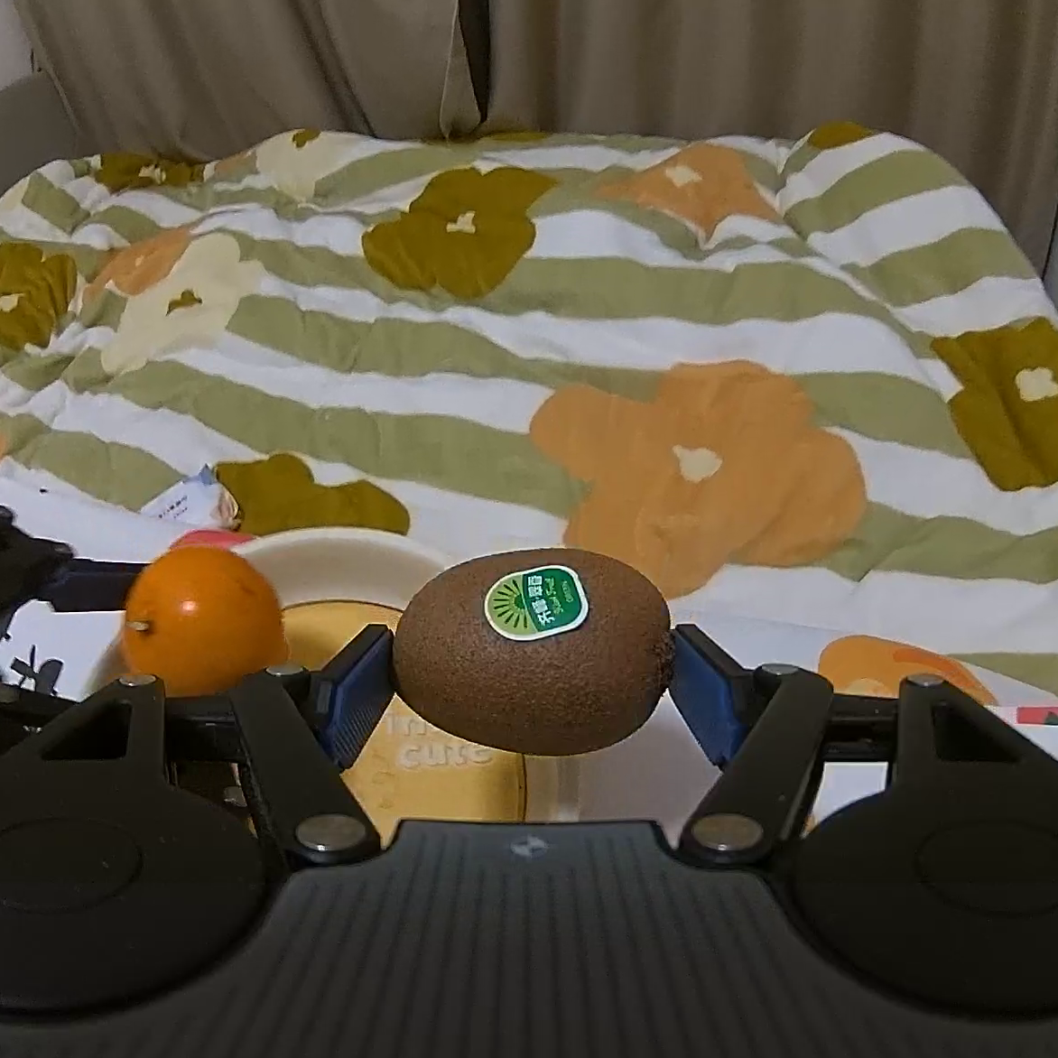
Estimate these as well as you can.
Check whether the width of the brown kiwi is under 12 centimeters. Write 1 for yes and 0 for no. 1
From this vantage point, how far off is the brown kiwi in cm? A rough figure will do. 12 centimeters
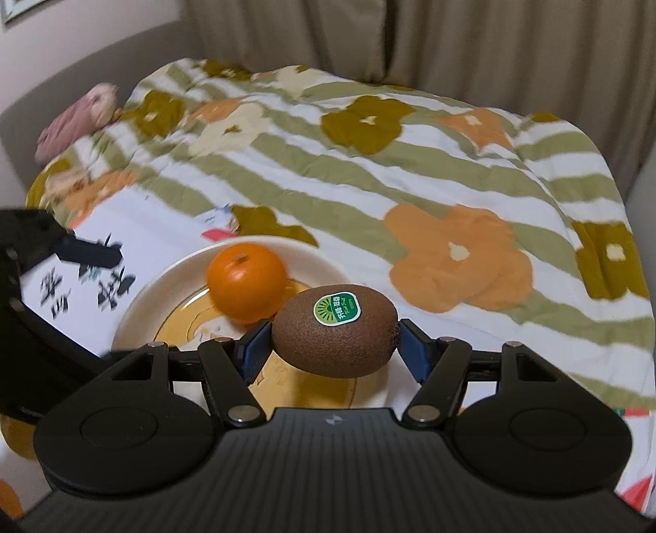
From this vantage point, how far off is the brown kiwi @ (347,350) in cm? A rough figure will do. 12 centimeters
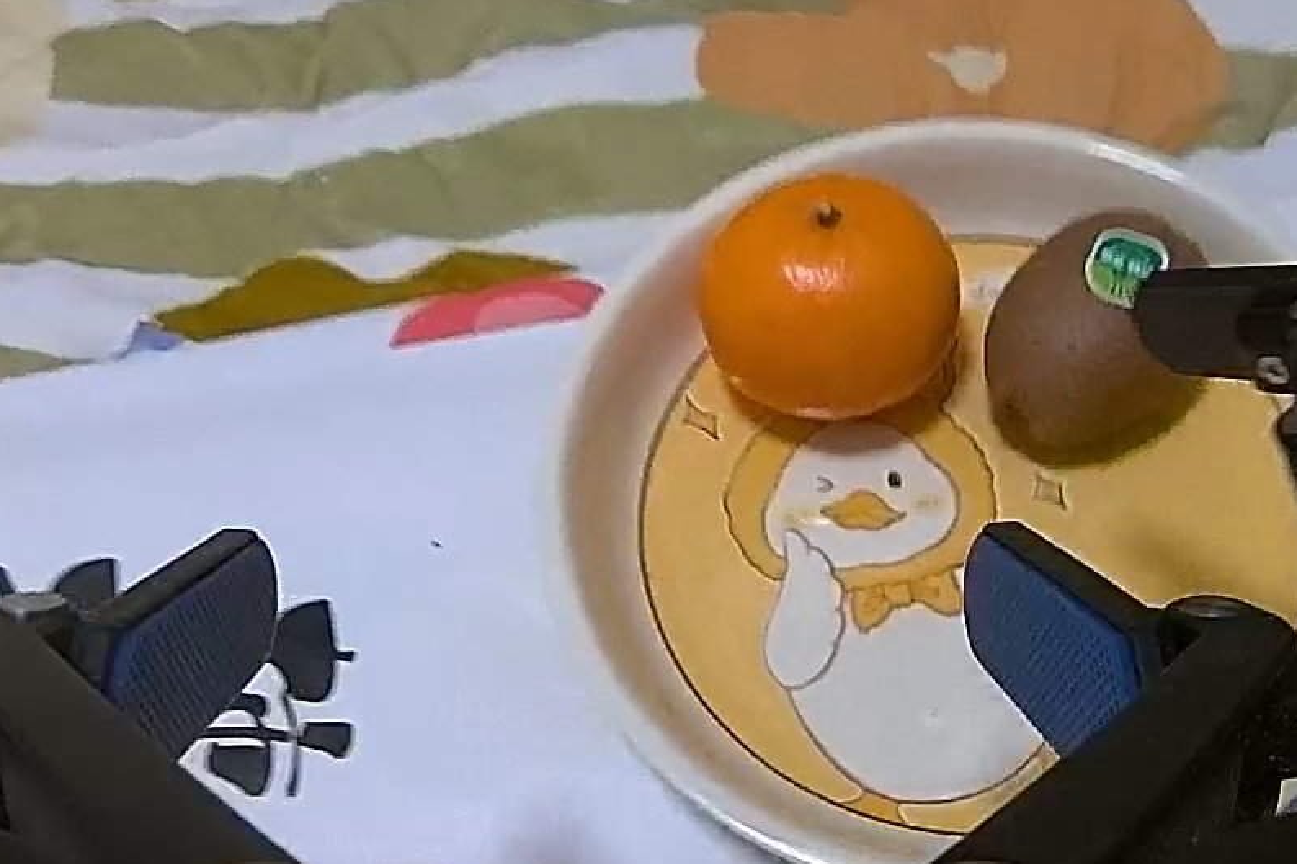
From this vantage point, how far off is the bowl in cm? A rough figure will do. 25 centimeters
